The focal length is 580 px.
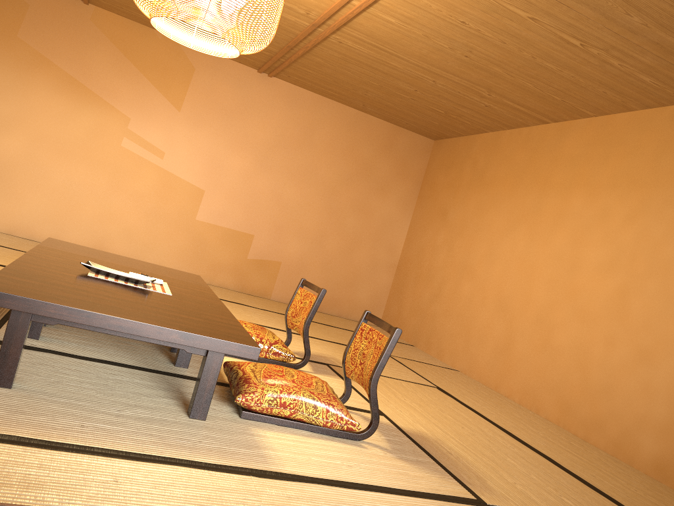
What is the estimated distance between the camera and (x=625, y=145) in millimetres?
4547

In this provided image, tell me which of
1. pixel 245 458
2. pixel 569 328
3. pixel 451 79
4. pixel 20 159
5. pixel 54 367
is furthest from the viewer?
pixel 20 159

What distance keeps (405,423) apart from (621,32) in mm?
2591

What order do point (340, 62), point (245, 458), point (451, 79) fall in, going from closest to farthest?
1. point (245, 458)
2. point (451, 79)
3. point (340, 62)

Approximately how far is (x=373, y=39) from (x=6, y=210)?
4.08 metres

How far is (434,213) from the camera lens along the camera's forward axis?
7014 millimetres

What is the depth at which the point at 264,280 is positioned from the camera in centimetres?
696

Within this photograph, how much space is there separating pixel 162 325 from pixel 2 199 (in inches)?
187

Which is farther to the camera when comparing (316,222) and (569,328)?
(316,222)

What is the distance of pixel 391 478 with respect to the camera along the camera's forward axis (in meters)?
2.31

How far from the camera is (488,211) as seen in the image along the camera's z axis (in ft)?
19.7

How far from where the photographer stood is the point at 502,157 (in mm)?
6018

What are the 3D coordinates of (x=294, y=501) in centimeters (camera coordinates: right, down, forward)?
(-14, 76, 186)

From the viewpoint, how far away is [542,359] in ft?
15.6

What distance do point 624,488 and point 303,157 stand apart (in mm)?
4914

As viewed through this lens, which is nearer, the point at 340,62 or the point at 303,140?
the point at 340,62

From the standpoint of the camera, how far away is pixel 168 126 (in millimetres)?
6380

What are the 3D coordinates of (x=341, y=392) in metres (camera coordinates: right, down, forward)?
(0.03, 0.76, 3.48)

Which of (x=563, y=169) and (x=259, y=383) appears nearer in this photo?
(x=259, y=383)

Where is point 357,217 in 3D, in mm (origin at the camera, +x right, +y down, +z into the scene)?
(250, -592, 7265)

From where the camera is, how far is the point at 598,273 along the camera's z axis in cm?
446

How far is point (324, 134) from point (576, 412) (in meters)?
4.23

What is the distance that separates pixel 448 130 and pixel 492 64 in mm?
2311
